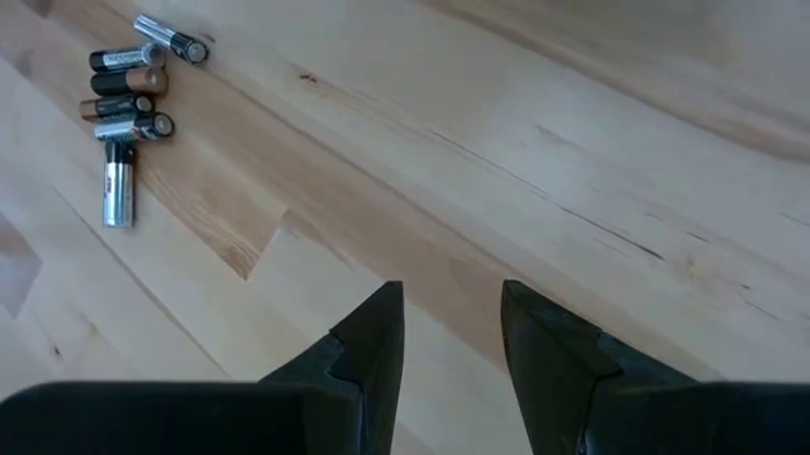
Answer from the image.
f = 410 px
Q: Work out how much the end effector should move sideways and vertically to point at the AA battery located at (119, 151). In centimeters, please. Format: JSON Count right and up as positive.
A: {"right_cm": -17.9, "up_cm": 1.8}
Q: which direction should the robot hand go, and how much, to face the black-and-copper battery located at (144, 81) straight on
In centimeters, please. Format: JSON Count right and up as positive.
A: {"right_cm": -16.1, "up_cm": 5.5}
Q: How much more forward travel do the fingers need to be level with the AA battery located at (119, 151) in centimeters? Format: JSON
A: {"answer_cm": 13.9}
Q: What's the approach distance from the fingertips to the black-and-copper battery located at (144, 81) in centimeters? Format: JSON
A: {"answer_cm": 14.8}
